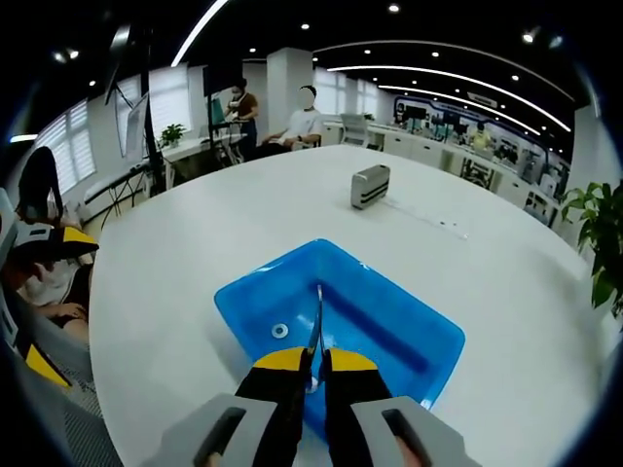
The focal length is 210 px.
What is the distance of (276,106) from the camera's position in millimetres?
3095

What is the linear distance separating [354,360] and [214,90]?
207.1 centimetres

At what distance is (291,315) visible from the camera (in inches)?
7.66

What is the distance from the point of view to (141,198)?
1.436 m

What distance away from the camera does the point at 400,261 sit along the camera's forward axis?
265mm

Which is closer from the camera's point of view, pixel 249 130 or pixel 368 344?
pixel 368 344

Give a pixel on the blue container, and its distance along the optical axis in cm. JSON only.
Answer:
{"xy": [243, 297], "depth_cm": 16.7}

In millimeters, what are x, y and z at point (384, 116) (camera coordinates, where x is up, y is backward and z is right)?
(4373, -5537, 2319)

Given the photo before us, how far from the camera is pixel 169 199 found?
1.490 feet

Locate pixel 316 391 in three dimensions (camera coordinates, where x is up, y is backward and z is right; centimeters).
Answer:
(-11.4, -13.5, 0.2)

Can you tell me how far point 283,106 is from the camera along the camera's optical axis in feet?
9.914

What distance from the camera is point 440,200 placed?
0.446 metres

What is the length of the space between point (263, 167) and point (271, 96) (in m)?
3.583

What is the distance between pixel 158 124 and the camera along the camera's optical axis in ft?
8.325

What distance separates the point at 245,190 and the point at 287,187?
0.102 meters

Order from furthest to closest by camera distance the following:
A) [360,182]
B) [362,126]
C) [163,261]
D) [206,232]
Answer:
[362,126], [360,182], [206,232], [163,261]

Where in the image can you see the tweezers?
(317, 315)

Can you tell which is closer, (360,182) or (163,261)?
(163,261)

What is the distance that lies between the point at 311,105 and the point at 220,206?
1972 mm
